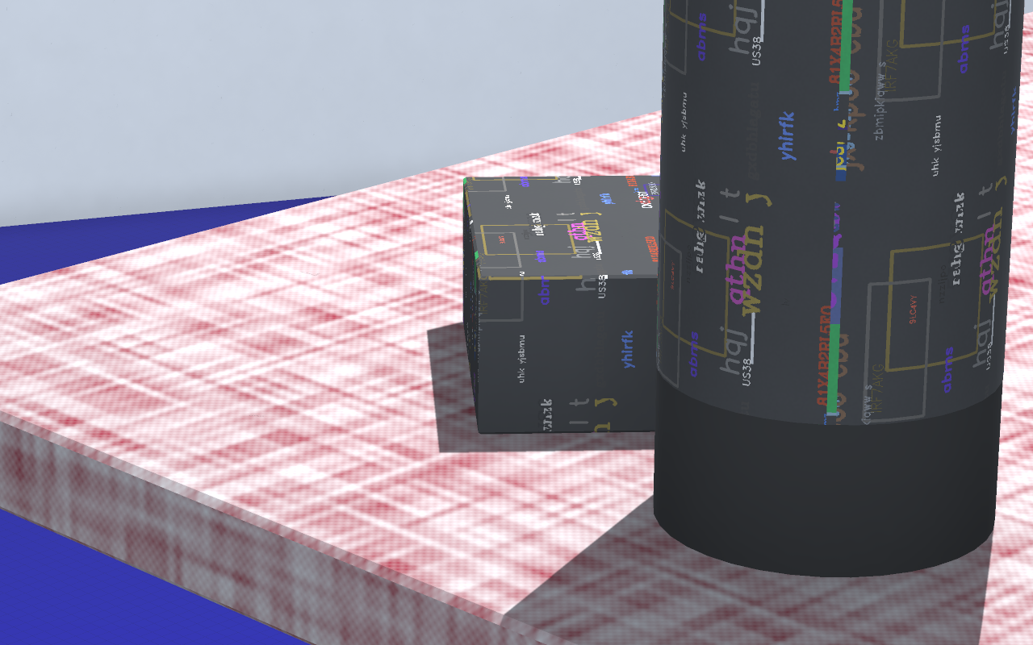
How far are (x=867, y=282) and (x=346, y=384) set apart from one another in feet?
0.677

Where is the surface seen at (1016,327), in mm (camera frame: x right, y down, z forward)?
(150, 2, 1016)

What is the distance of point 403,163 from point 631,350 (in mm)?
2481

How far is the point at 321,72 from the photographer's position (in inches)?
131.19

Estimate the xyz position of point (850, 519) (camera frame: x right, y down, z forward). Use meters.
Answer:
(0.082, 0.048, 0.828)

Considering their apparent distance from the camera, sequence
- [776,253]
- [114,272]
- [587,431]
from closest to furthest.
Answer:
[776,253], [587,431], [114,272]

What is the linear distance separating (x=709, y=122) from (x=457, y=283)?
253 millimetres

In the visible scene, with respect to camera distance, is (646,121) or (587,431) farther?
(646,121)

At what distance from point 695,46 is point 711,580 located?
13.1 centimetres

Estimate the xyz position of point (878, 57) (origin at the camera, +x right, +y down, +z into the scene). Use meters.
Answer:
(0.085, -0.062, 0.791)

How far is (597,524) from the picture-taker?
2.836ft

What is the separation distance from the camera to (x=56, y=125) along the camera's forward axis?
3256 mm

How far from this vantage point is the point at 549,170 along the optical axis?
117.5 centimetres

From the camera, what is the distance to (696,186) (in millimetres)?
820

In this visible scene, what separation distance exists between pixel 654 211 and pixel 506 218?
0.043 m

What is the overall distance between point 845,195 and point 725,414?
0.215ft

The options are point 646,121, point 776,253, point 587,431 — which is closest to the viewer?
point 776,253

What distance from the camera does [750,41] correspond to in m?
0.797

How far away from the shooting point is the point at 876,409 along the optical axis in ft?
2.687

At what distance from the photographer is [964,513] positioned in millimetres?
842

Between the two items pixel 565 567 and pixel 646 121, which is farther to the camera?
pixel 646 121

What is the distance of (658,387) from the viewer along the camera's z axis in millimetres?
858

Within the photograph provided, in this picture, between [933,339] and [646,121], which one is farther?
[646,121]
